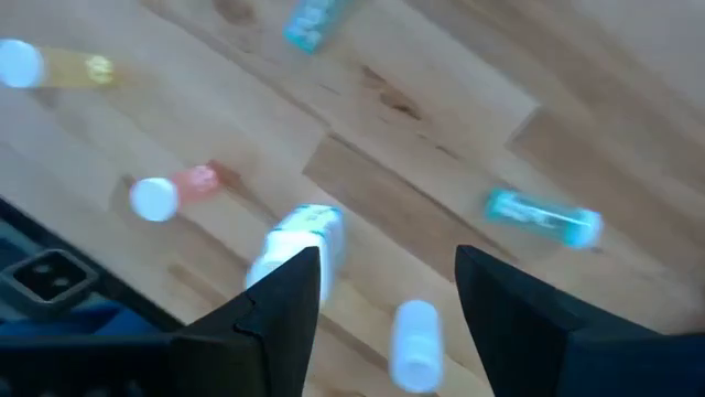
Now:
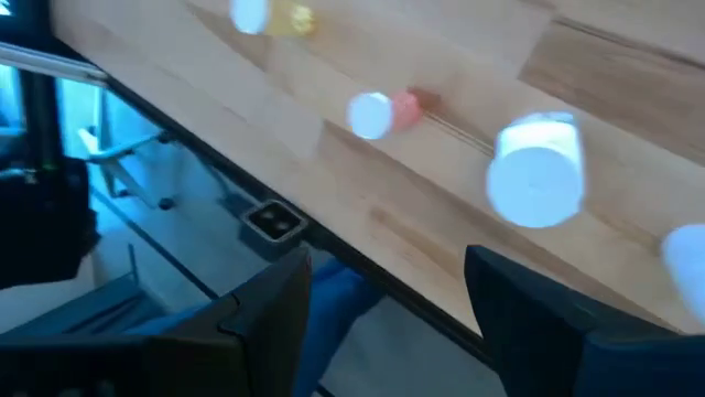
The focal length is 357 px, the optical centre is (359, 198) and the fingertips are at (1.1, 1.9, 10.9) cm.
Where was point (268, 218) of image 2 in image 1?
[41, 273]
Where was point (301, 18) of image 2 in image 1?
[97, 69]
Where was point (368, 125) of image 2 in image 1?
[151, 208]
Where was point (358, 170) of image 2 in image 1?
[157, 228]
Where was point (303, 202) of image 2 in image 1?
[94, 252]
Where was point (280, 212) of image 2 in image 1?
[60, 265]
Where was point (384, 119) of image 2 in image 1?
[169, 203]
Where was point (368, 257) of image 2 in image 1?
[169, 312]
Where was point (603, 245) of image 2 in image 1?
[360, 311]
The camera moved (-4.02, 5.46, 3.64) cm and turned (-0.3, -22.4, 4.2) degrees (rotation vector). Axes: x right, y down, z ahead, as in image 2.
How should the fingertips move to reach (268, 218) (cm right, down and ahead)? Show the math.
Same point in image 1: (41, 273)
Lens distortion: small
Without the rotation = (41, 273) rotated by (0.3, 22.4, -4.2) degrees = (239, 270)
Disparity in y = 270 − 218 = 52 px
Pixels from centre = 270 − 198 = 72 px
Depth = (focal length × move down − pixels from centre × move ahead) ÷ disparity = (357 × 5.46 − 72 × 3.64) ÷ 52 = (1949.22 − 262.08) ÷ 52 = 1687.14 ÷ 52 = 32.4 cm
Right of the camera = (x − centre x) × depth ÷ focal length = (268 − 359) × 32.4 ÷ 357 = -8.3 cm
Down from the camera = (y − centre y) × depth ÷ focal length = (218 − 198) × 32.4 ÷ 357 = 1.8 cm
From the fingertips = (right, down, depth) − fingertips = (-8.3, 1.8, 32.4) − (1.1, 1.9, 10.9) = (-9.4, -0.1, 21.5) cm
Between the fingers? no
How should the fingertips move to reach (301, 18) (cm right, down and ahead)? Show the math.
Same point in image 1: (97, 69)
Lens distortion: small
Without the rotation = (97, 69) rotated by (0.3, 22.4, -4.2) degrees = (264, 101)
Disparity in y = 101 − 18 = 83 px
Pixels from centre = 101 − 198 = -97 px
Depth = (focal length × move down − pixels from centre × move ahead) ÷ disparity = (357 × 5.46 − (-97) × 3.64) ÷ 83 = (1949.22 − (-353.08)) ÷ 83 = 2302.3 ÷ 83 = 27.7 cm
Right of the camera ≈ -4.6 cm
Down from the camera ≈ -14.1 cm
From the fingertips = (right, down, depth) − fingertips = (-4.6, -14.1, 27.7) − (1.1, 1.9, 10.9) = (-5.7, -16.0, 16.8) cm
Between the fingers? no
